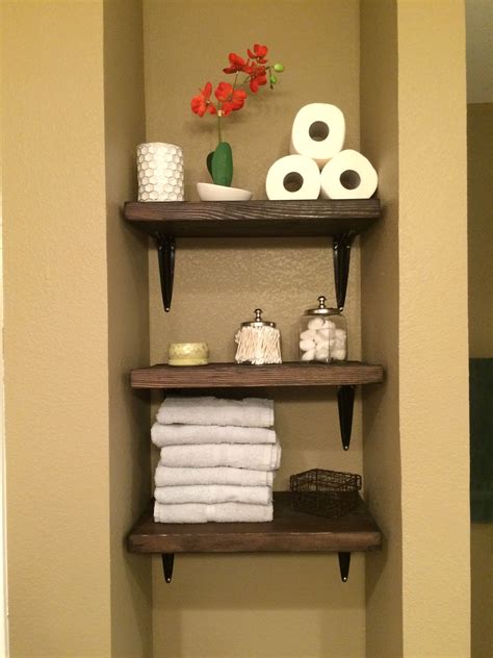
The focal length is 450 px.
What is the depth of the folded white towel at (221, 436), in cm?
104.4
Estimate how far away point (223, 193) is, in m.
1.033
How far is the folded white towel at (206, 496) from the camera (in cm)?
102.8
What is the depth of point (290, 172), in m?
1.030
